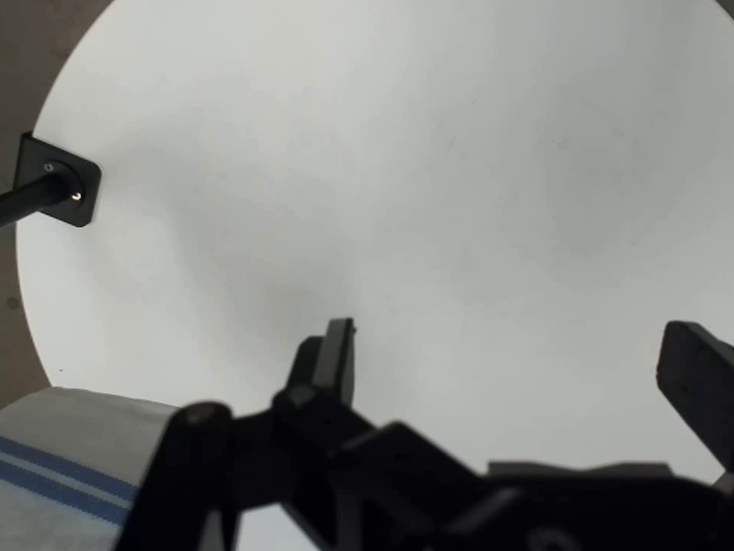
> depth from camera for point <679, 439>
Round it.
Its depth is about 0.64 metres.
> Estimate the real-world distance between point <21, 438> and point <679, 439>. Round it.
Around 0.65 metres.
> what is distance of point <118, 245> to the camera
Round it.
Depth: 0.67 metres.
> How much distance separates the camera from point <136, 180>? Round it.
Point <136, 180> sits about 0.63 metres away.
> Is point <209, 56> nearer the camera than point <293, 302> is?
yep
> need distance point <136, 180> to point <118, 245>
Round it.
I get 0.08 metres.
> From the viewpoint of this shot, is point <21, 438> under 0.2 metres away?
nope
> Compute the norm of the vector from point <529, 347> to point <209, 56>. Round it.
Estimated: 0.46 metres.
